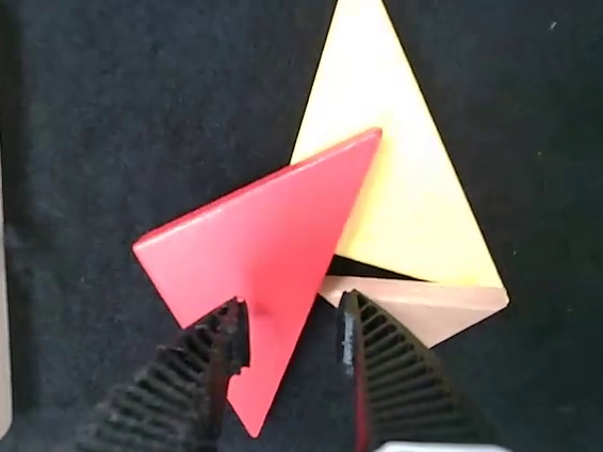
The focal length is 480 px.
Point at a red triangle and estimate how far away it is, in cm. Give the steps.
Location: (260, 245)
Opposite edges: (171, 223), (319, 284)
Size in pixels = sqrt((319 - 171)^2 + (284 - 223)^2) = 160 px
Real size: about 4.2 cm
Depth = focal length * real size / size in pixels = 480 * 4.2 / 160 = 12.6 cm
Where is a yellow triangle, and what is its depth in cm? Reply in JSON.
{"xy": [411, 226], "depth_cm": 13.1}
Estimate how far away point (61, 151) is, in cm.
12.5
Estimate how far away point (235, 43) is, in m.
0.119
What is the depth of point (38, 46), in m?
0.118
